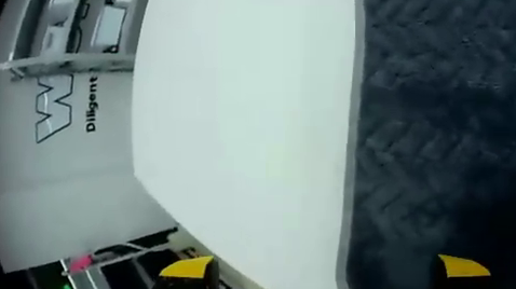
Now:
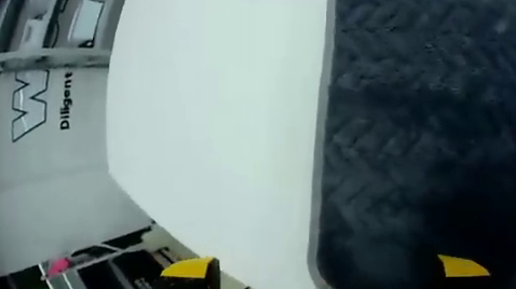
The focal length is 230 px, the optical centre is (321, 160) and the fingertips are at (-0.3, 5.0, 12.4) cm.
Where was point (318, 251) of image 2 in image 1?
[348, 264]
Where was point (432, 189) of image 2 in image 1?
[469, 194]
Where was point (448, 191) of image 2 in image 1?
[487, 197]
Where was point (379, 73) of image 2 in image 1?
[415, 70]
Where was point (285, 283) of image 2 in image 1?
out of view
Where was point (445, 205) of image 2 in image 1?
[482, 211]
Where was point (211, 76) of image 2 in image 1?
[236, 77]
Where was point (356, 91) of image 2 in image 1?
[390, 89]
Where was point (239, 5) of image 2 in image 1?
[263, 5]
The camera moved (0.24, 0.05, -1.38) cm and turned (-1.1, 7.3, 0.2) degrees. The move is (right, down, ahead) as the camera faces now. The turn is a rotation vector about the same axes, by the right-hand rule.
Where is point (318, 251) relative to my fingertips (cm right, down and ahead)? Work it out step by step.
Same point in image 1: (348, 264)
Lens distortion: small
Without the rotation = (348, 264) rotated by (1.1, -7.3, -0.2) degrees = (319, 258)
Disparity in y = 258 - 251 = 7 px, too small to triangulate
Depth by eye ≈ 20.6 cm
Right of the camera ≈ -0.2 cm
Down from the camera ≈ 8.7 cm
From the fingertips = (right, down, depth) - fingertips = (-0.2, 8.7, 20.6) - (-0.3, 5.0, 12.4) = (0.1, 3.7, 8.2) cm
Between the fingers? no
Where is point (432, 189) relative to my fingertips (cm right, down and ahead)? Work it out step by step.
Same point in image 1: (469, 194)
Lens distortion: too large to triangulate
Depth by eye ≈ 15.2 cm
Right of the camera ≈ 8.1 cm
Down from the camera ≈ 2.1 cm
From the fingertips = (right, down, depth) - fingertips = (8.1, 2.1, 15.2) - (-0.3, 5.0, 12.4) = (8.4, -2.9, 2.8) cm
Between the fingers? no
